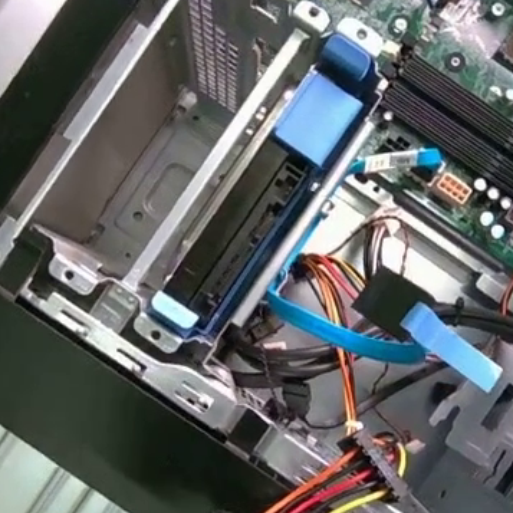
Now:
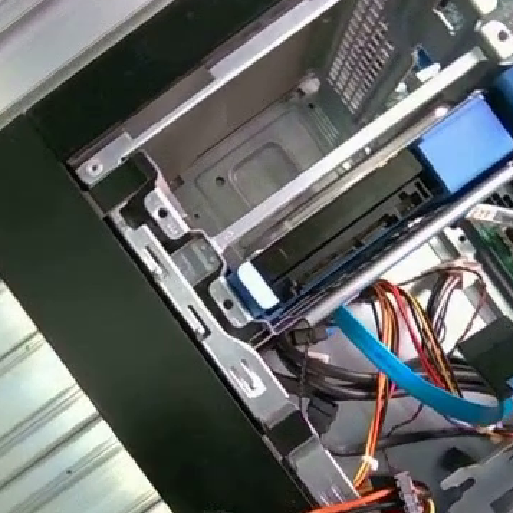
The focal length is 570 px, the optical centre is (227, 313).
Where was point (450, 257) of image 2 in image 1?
[371, 210]
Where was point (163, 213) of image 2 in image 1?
[69, 274]
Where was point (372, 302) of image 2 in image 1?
[309, 278]
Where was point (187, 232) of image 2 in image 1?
[97, 283]
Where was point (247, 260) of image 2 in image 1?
[159, 290]
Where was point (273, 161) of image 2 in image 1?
[180, 179]
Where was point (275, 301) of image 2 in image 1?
[195, 318]
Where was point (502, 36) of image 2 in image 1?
[314, 12]
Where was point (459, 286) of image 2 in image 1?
[386, 234]
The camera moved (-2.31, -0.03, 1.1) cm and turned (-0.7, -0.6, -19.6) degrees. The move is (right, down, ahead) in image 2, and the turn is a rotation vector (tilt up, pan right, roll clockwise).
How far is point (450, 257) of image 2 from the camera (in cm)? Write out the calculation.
Match in image 1: (371, 210)
Lens distortion: small
Without the rotation = (371, 210) rotated by (0.7, 0.6, 19.6) degrees = (405, 258)
Parallax in x = 405 - 450 = -45 px
Pixels from centre = 405 - 227 = 178 px
Depth = (focal length · move right - pixels from centre · move ahead) / parallax = (570 · (-2.31) - 178 · 1.1) / (-45) = (-1316.7 - 195.8) / (-45) = -1512.5 / (-45) = 33.6 cm
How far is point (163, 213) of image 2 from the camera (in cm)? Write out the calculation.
Match in image 1: (69, 274)
Lens distortion: small
Without the rotation = (69, 274) rotated by (0.7, 0.6, 19.6) degrees = (98, 218)
Parallax in x = 98 - 163 = -65 px
Pixels from centre = 98 - 227 = -129 px
Depth = (focal length · move right - pixels from centre · move ahead) / parallax = (570 · (-2.31) - (-129) · 1.1) / (-65) = (-1316.7 - (-141.9)) / (-65) = -1174.8 / (-65) = 18.1 cm
